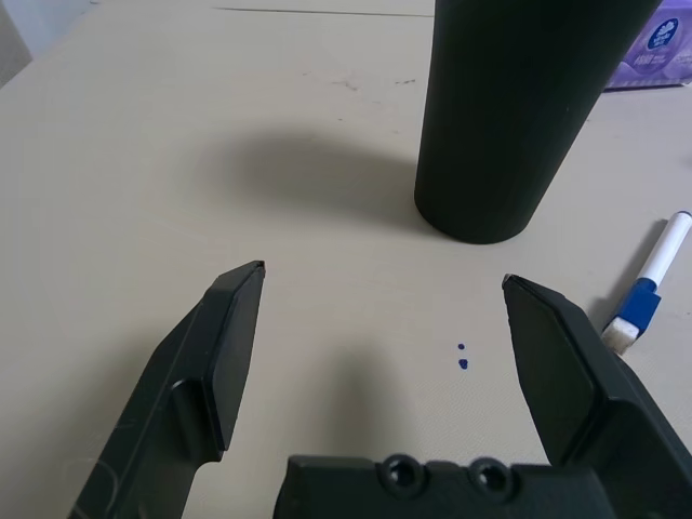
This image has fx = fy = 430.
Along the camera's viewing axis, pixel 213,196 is 23.7 cm out.
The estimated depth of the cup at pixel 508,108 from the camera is 15.4 cm.
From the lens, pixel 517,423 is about 15.3 cm away.
